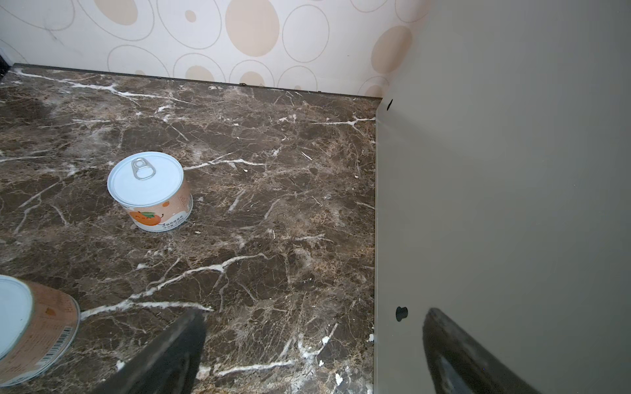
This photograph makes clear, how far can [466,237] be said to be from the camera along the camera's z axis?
0.189 metres

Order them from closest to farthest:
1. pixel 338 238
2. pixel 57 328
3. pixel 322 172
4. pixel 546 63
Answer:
pixel 546 63 → pixel 57 328 → pixel 338 238 → pixel 322 172

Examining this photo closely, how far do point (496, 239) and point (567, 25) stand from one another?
0.146 metres

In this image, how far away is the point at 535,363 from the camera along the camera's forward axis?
0.122 metres

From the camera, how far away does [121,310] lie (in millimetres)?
240

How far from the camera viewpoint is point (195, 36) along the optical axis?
0.430 m

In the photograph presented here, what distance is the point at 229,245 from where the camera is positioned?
0.996 feet

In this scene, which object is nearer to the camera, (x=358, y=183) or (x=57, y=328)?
(x=57, y=328)

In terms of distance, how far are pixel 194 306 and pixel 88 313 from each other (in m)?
0.102

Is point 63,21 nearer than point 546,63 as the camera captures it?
No

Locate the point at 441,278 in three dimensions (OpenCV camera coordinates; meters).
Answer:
(0.120, 0.071, 0.205)

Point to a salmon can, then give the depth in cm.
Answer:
(150,190), 25.3 cm

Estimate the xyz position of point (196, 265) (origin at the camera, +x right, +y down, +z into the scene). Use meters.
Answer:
(-0.147, 0.082, 0.281)

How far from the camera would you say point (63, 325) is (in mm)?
207

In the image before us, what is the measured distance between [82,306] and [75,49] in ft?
1.435

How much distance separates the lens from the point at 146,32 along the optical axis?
0.407 m

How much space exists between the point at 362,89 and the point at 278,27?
0.879 feet

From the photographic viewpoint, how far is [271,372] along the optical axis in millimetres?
245
